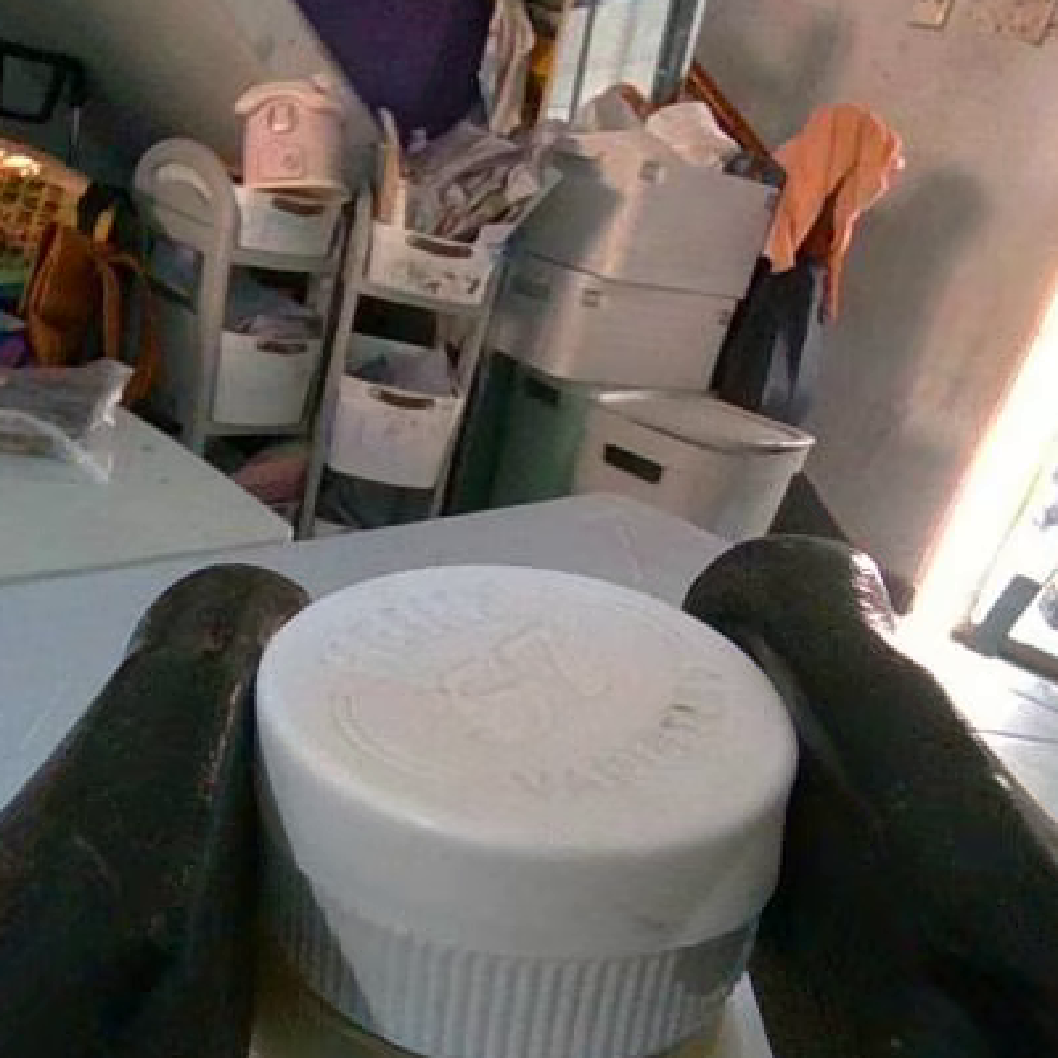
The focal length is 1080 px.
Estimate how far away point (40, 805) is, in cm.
6.3
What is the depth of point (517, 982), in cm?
6.2
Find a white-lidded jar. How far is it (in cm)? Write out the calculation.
Location: (525, 786)
Edge pixels: (266, 878), (768, 896)
Size in pixels = sqrt((768 - 266)^2 + (896 - 878)^2) = 502 px
Actual size ≈ 3.2 cm
Depth = focal length * actual size / size in pixels = 1080 * 3.2 / 502 = 6.9 cm
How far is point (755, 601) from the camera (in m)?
0.08
